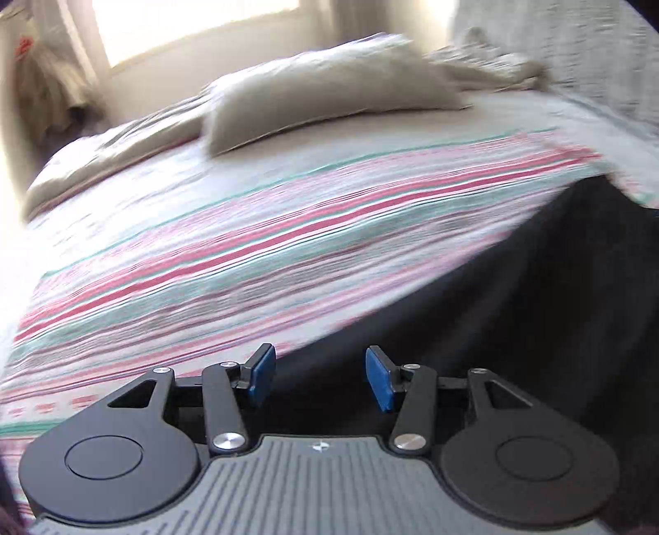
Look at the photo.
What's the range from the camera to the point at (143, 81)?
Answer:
146.9 centimetres
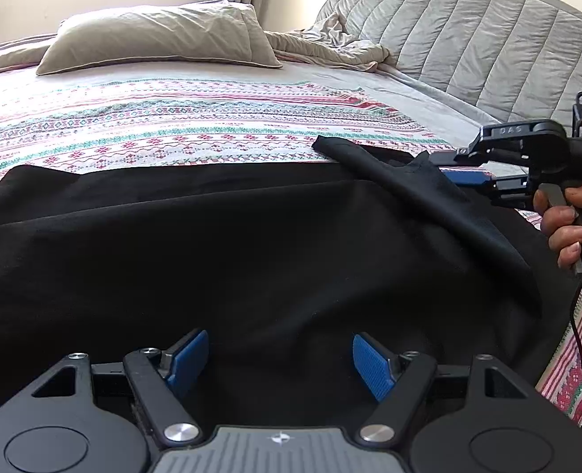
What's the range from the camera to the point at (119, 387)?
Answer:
8.0 centimetres
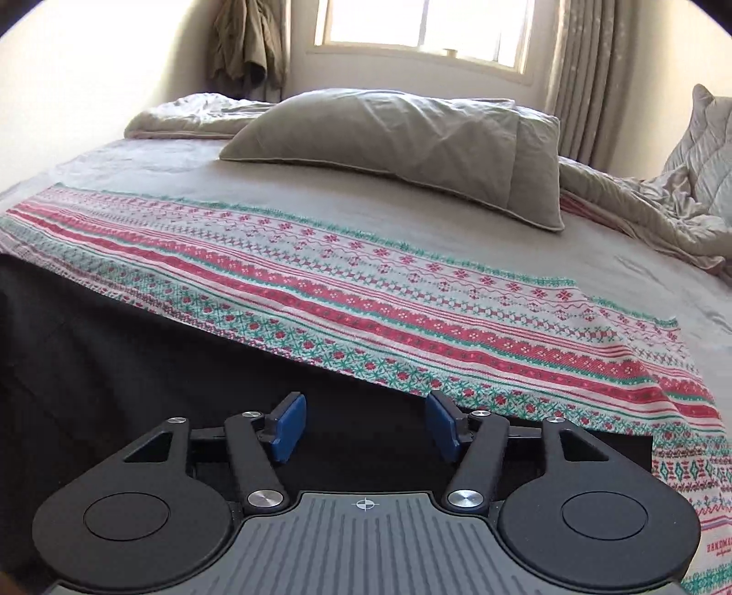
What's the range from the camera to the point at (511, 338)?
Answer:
25.3 centimetres
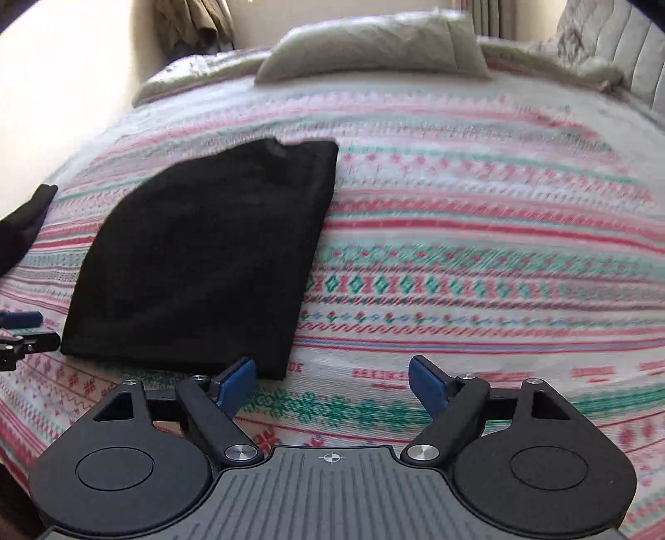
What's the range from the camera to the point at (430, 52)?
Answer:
60.6 centimetres
